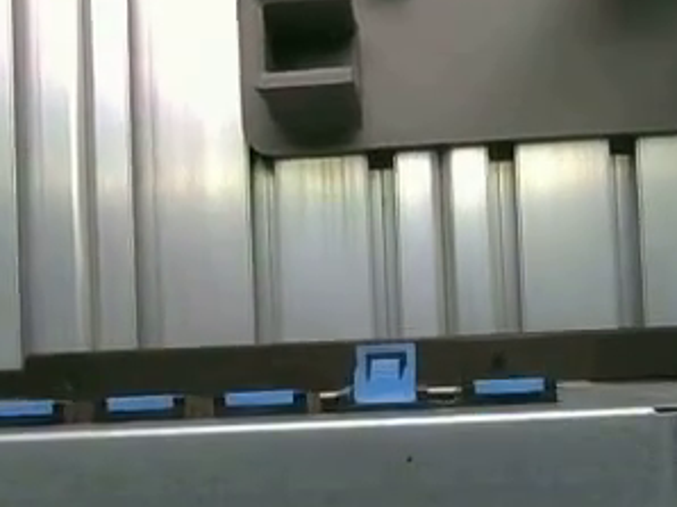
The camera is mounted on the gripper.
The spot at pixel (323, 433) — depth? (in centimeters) 12.4 centimeters
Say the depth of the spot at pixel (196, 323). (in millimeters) 296 millimeters
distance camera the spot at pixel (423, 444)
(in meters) 0.122 meters
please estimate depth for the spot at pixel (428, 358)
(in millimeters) 276 millimeters
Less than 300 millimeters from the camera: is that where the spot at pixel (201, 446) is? yes
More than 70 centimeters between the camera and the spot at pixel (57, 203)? no
